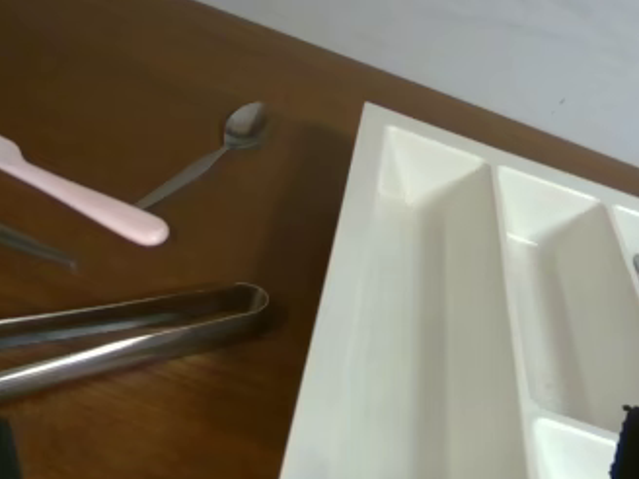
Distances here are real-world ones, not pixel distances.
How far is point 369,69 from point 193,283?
343mm

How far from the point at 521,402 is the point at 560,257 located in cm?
19.4

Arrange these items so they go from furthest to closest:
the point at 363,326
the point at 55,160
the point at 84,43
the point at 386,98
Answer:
the point at 386,98
the point at 84,43
the point at 55,160
the point at 363,326

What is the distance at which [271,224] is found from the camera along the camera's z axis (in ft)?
1.249

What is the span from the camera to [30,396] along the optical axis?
0.255 metres

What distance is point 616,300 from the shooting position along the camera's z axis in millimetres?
364

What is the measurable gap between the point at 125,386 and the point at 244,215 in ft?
0.456

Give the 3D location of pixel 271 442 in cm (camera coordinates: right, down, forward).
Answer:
(-2.0, 8.6, 27.0)

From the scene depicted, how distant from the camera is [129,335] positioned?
289mm

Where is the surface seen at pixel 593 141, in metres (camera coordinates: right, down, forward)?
(0.262, -0.094, 0.599)

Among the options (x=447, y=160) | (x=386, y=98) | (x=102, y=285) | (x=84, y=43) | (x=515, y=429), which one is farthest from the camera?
(x=386, y=98)

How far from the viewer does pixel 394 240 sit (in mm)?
400

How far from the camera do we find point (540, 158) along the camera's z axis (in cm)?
55.5

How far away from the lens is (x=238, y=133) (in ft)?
1.459

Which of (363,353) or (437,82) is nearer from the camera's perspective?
(363,353)

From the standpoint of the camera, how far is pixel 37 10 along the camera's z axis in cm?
49.5

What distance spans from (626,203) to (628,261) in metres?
0.064

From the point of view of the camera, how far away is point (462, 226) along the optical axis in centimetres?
40.8

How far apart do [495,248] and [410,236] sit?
6.4 cm

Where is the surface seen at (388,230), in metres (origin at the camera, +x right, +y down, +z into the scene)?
(0.044, -0.006, 0.406)

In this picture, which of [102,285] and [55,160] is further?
[55,160]

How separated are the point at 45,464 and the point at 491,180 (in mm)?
300

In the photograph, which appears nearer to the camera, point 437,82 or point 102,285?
point 102,285
